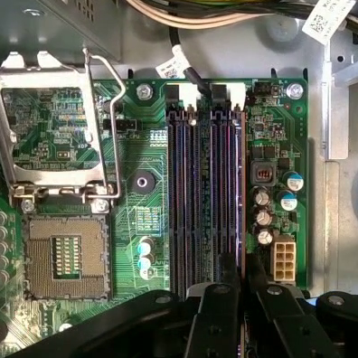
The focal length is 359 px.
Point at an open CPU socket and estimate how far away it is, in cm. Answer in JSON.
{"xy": [62, 253], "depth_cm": 17.5}
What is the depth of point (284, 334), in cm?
8.3
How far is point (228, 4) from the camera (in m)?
0.170
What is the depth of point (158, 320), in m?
0.096
